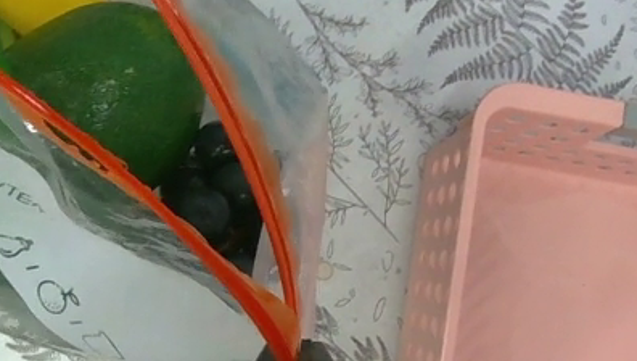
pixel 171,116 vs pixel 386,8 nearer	Pixel 171,116
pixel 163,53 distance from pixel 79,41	23mm
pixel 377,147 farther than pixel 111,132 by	170mm
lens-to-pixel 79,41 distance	194mm
